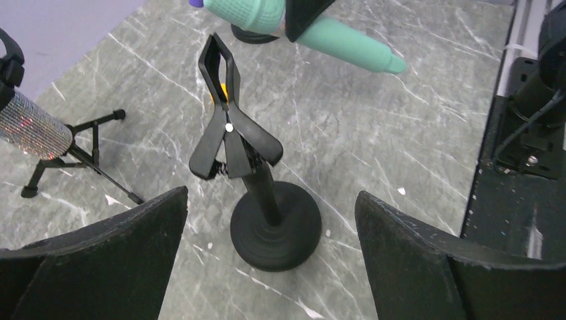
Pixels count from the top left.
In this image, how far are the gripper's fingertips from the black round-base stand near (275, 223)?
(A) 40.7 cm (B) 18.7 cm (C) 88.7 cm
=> B
